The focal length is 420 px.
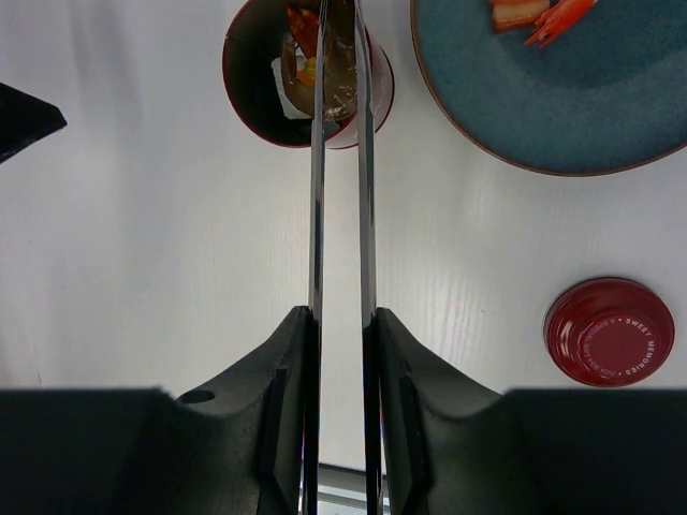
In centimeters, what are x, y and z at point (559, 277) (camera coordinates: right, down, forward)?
(15.9, 1.1, 31.4)

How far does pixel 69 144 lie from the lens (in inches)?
14.83

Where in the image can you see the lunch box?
(380, 94)

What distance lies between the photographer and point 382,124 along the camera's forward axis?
12.32 inches

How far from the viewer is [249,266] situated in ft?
1.21

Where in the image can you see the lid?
(609, 332)

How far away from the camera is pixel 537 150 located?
0.899 feet

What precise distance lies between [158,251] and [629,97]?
38.5cm

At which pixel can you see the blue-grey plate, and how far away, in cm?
(558, 107), 27.5 cm

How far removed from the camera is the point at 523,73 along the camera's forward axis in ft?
0.91

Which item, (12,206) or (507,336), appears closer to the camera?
(507,336)

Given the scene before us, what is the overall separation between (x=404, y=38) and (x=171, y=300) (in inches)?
11.88

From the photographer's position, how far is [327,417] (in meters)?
0.39

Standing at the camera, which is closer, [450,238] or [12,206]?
[450,238]

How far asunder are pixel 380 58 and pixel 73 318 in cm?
39.0

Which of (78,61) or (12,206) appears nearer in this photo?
(78,61)

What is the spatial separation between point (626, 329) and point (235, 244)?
30.6cm

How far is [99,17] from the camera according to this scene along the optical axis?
340 mm

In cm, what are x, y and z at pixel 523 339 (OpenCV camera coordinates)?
(13.9, 6.1, 33.2)

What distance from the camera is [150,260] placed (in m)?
0.39
